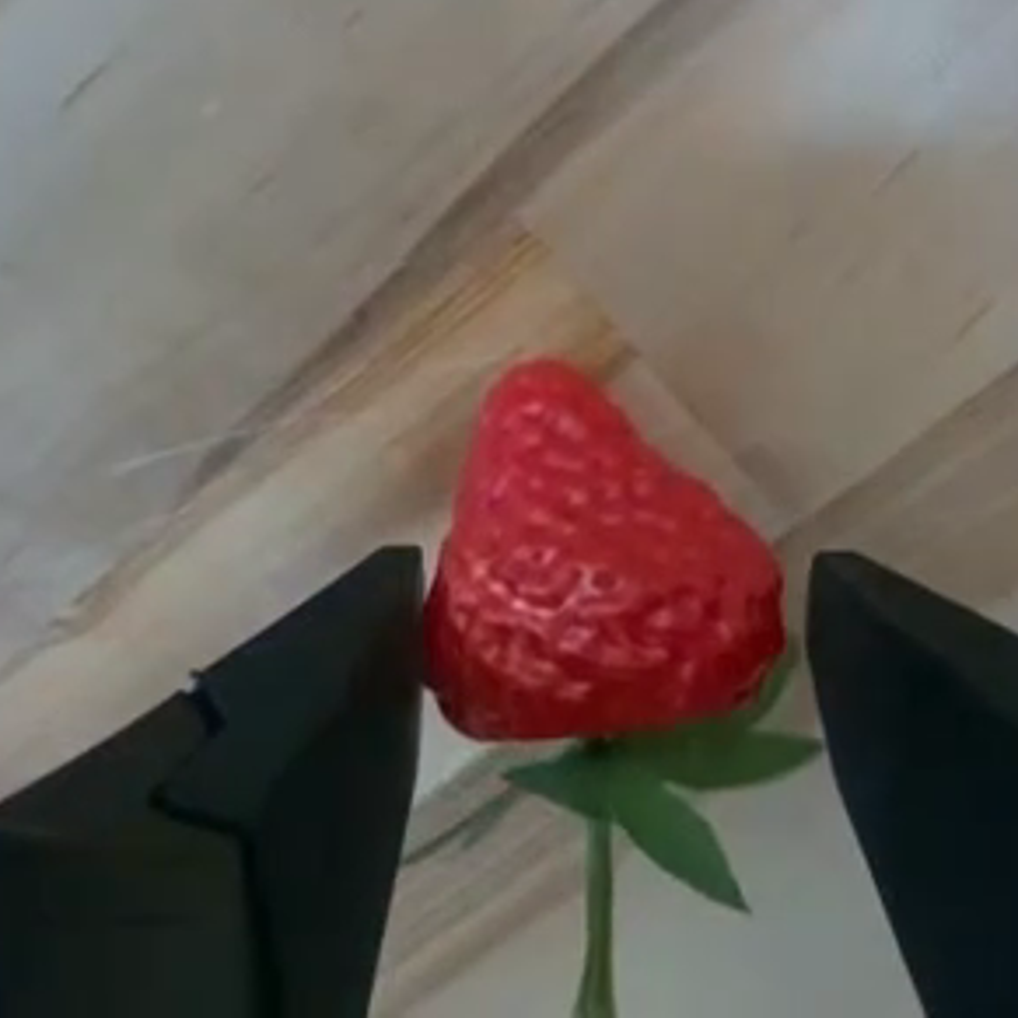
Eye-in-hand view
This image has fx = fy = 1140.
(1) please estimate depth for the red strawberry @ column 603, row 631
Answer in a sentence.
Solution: In this image, the depth of the red strawberry @ column 603, row 631 is roughly 101 millimetres.
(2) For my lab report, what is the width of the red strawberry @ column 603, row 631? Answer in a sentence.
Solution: The physical width of the red strawberry @ column 603, row 631 comes out to 30 millimetres.
